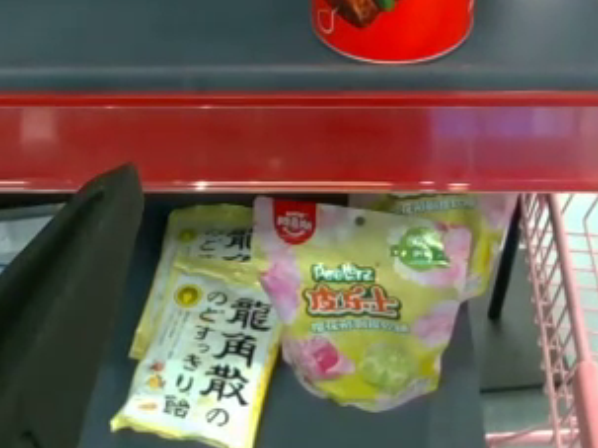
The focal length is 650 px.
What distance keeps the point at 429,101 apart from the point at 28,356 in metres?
0.186

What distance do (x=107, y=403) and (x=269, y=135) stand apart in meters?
0.445

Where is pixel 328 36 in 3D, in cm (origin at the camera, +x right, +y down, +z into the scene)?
(1.1, -7.2, 24.9)

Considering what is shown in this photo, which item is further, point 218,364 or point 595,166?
point 218,364

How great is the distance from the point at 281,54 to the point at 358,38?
0.031 m

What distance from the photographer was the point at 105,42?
0.265 meters

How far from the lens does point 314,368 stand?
0.562 m

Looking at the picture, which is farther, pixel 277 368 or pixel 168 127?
pixel 277 368

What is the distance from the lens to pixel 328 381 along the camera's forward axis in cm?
56.8

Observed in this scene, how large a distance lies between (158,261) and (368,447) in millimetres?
288

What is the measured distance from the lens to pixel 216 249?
686mm

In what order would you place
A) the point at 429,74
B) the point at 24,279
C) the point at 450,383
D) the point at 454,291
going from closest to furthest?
the point at 24,279 < the point at 429,74 < the point at 454,291 < the point at 450,383

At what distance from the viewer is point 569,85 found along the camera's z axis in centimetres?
23.3

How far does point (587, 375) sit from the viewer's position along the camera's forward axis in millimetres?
374

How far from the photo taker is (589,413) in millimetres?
362

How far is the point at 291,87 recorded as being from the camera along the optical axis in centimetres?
24.3

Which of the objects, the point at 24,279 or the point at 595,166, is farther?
the point at 595,166

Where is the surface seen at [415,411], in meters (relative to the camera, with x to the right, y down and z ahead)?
(0.103, 0.169, 0.583)

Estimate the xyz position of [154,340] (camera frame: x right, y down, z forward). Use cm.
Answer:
(-13.6, 11.0, 62.0)

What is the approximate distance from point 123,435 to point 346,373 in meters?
0.208

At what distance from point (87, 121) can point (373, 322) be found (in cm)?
32.3

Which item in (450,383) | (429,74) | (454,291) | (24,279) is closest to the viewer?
(24,279)

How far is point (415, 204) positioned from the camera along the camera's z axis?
489 millimetres
